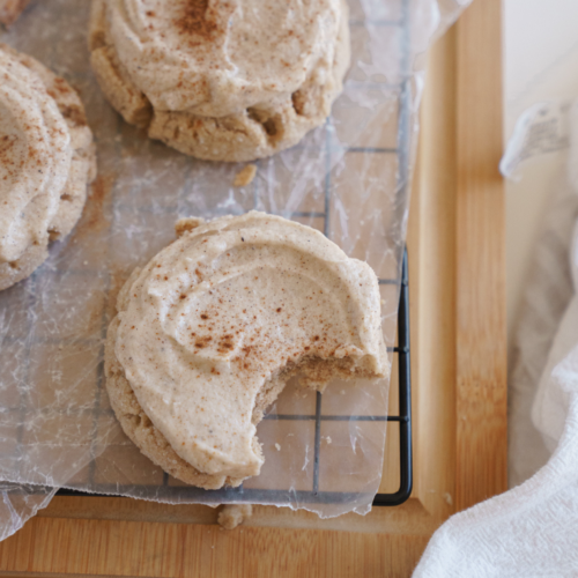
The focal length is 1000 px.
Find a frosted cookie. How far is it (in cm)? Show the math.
Pixel: (235, 339)
Edge pixels: (124, 429), (343, 253)
Apparent span = √((343 − 124)² + (429 − 253)²) = 281 px
True span ≈ 8.3 cm
Distance = focal length × true span / apparent span = 1000 × 8.3 / 281 = 29.5 cm
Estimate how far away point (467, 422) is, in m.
0.318
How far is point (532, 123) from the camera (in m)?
0.352
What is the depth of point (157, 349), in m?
0.291
